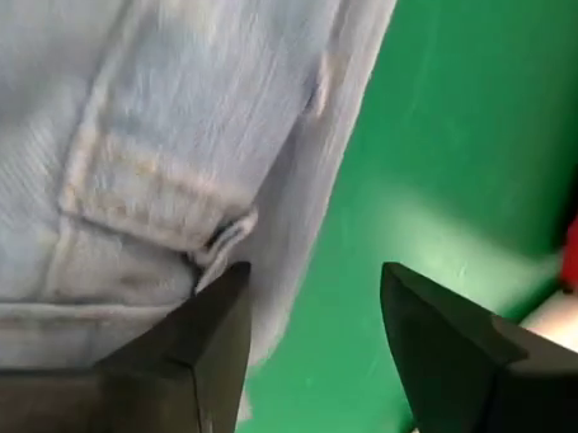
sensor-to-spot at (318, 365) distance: 18 centimeters
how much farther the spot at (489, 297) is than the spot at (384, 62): 12 centimeters
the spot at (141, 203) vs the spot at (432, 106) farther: The spot at (432, 106)
